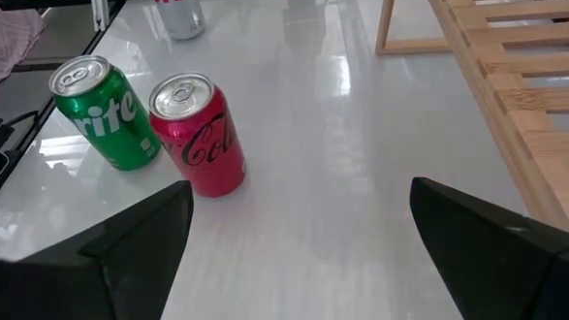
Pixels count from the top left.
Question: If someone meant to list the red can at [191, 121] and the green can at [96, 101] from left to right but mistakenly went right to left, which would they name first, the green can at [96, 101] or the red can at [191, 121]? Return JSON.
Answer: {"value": "the red can"}

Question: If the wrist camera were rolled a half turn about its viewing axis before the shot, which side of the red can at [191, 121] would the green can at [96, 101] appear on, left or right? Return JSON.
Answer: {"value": "right"}

